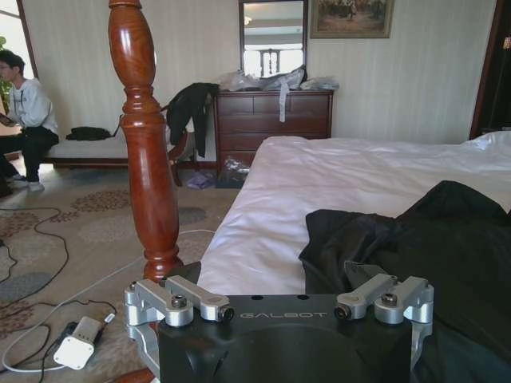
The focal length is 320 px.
For a two-finger grasp, how wide is the white adapter at (78, 351)? Roughly is fine. 10 cm
Depth to the white adapter at (78, 351), please. Roughly is fine. 103 cm
